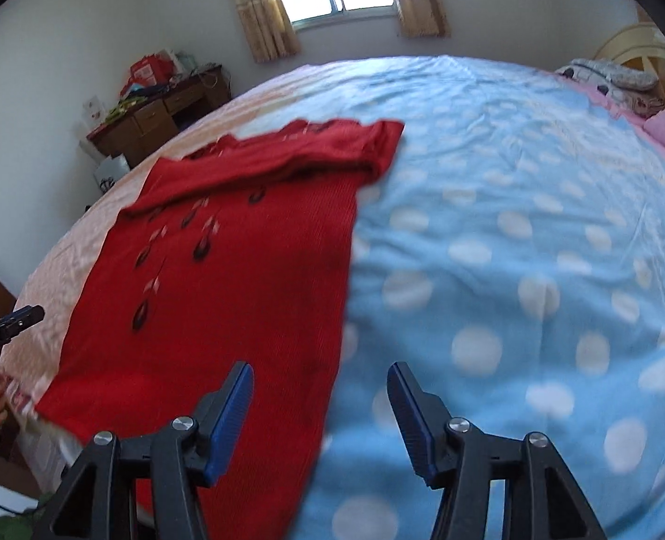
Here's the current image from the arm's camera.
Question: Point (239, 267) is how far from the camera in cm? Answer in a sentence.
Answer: The camera is 20.9 cm from point (239, 267).

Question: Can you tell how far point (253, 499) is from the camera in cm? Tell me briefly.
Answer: Looks like 10.7 cm.

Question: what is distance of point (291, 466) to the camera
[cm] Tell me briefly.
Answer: 12.0 cm or so.

